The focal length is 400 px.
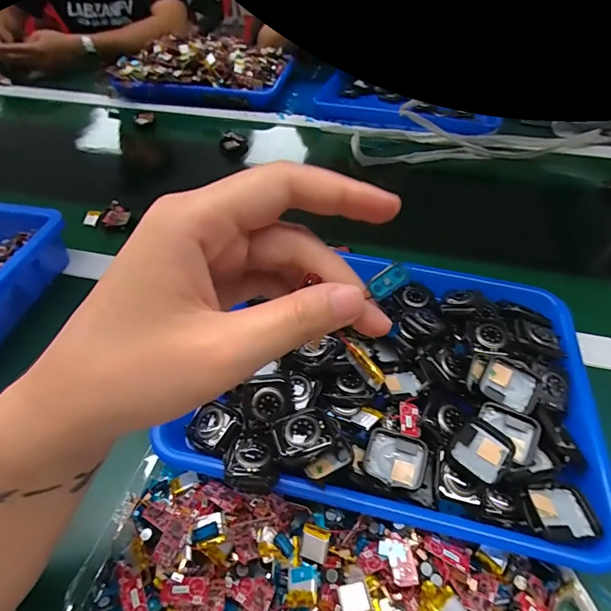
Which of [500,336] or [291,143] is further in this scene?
[291,143]

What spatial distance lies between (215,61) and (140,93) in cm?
15.5

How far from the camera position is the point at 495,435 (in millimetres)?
290

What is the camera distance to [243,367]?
120 mm

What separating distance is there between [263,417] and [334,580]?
112mm

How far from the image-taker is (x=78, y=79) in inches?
35.19

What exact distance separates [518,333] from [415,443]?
0.14 metres

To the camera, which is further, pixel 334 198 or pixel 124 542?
pixel 124 542

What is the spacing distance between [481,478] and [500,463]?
0.074 ft

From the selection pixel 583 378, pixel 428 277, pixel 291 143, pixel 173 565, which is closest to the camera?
pixel 173 565

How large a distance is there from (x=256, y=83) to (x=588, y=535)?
0.84 meters

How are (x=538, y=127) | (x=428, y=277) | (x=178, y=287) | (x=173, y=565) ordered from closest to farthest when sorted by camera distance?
(x=178, y=287) < (x=173, y=565) < (x=428, y=277) < (x=538, y=127)

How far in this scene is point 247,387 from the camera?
11.75 inches

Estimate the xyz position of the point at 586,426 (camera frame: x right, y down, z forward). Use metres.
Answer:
(0.214, 0.092, 0.307)

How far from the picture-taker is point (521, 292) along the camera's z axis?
0.40 metres

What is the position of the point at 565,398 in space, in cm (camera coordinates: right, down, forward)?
(21.1, 7.5, 32.7)

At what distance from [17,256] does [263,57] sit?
0.68 meters

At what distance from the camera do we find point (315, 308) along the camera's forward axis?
0.14m

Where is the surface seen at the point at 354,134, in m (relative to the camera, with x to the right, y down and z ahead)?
(0.078, -0.273, 0.642)

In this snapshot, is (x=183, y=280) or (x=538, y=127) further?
(x=538, y=127)

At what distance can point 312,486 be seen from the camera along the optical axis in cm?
26.9

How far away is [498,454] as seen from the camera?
0.930 ft

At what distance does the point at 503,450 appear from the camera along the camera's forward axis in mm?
285
